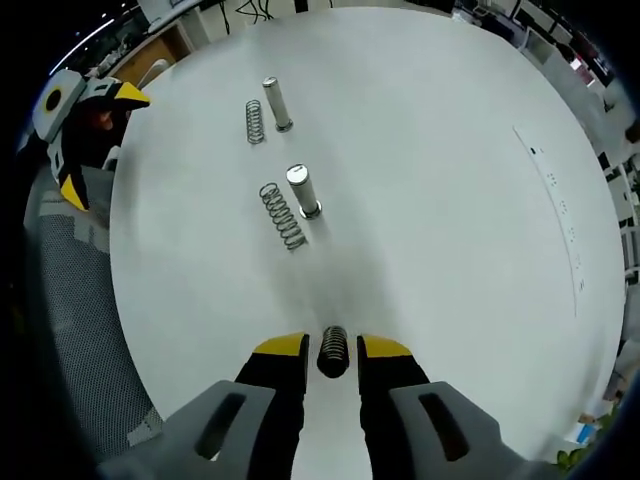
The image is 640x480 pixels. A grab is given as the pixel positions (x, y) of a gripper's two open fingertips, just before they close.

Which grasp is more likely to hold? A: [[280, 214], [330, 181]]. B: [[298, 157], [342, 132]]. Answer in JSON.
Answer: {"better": "A", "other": "misses"}

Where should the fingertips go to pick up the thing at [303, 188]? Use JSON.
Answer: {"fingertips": [[299, 236], [311, 162]]}

